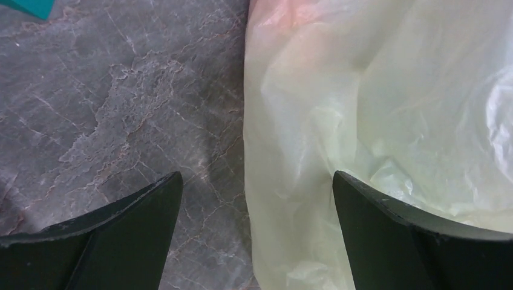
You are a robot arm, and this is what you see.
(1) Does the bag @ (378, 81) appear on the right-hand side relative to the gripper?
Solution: yes
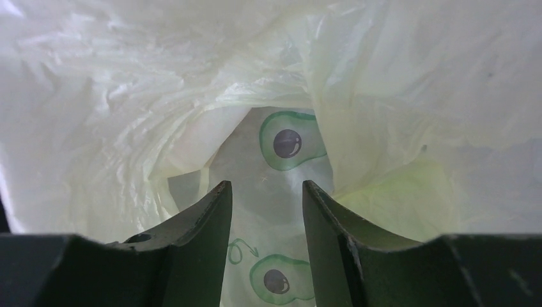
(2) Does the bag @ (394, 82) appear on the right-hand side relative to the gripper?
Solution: yes
